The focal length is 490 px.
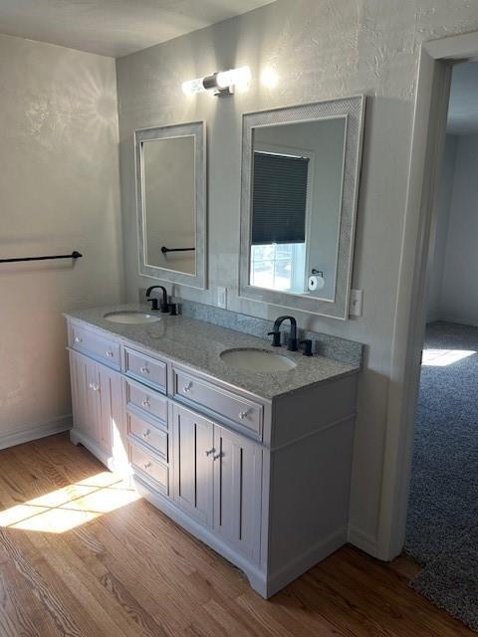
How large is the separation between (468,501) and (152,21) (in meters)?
2.93

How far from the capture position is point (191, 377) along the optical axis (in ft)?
7.02

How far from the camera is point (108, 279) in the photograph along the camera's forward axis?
134 inches

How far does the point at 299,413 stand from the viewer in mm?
1896

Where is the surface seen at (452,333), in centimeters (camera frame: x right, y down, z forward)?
(254, 18, 588)

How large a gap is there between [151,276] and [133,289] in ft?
0.91

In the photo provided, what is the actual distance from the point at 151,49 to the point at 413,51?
66.6 inches

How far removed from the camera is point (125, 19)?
96.0 inches

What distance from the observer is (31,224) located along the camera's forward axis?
9.84 feet

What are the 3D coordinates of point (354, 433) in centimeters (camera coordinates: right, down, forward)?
(51, 51, 218)

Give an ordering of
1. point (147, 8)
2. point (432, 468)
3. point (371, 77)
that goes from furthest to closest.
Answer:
point (432, 468), point (147, 8), point (371, 77)

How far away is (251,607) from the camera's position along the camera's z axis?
191 centimetres

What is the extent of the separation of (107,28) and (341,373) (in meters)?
2.14

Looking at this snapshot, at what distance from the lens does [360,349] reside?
209 cm

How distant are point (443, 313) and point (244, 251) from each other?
4.85 metres

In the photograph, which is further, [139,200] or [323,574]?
[139,200]

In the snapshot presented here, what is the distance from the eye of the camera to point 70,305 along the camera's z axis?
327cm

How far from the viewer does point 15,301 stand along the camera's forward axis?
119 inches

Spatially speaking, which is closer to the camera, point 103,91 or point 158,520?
point 158,520

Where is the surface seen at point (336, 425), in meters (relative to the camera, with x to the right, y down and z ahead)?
(0.41, 0.45, 2.08)

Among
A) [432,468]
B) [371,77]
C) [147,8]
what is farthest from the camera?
[432,468]

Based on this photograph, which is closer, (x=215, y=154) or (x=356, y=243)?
(x=356, y=243)

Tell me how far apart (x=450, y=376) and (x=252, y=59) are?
324 centimetres
